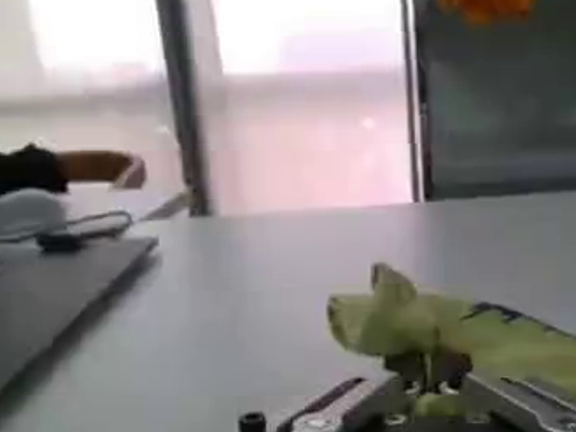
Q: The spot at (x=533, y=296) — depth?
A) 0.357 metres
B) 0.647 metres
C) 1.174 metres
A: A
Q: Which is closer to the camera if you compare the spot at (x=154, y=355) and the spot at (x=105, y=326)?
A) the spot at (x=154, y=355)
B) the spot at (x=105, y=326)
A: A
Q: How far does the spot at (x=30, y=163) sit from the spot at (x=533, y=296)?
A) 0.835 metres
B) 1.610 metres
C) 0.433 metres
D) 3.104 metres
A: B
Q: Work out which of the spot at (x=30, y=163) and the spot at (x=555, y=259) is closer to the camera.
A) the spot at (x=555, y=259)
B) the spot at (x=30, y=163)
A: A
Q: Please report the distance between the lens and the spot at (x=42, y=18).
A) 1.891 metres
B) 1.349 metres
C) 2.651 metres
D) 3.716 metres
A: A
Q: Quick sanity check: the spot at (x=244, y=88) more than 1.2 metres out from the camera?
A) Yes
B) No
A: A
